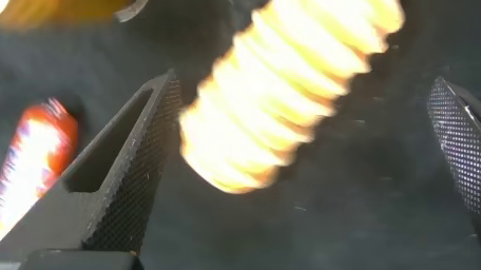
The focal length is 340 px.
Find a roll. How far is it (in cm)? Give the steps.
Position in the image: (292, 68)
Edge pixels: (243, 30), (334, 105)
Size in the image = sqrt((334 - 243)**2 + (105 - 30)**2) = 118 px
Real size ~ 6.0 cm
Depth = focal length * real size / size in the image = 340 * 6.0 / 118 = 17.3 cm
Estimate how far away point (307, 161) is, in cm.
21.2
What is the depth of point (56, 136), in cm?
21.4
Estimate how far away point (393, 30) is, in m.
0.17
